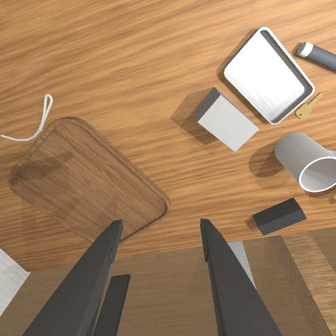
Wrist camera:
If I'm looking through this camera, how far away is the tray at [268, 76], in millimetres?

roughly 319 mm

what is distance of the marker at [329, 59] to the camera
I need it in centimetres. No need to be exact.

roughly 29 cm

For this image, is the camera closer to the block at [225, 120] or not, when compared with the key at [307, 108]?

yes

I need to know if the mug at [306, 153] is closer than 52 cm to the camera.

yes

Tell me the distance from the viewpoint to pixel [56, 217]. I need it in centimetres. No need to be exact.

roughly 52 cm

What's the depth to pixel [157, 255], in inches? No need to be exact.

roughly 77 in

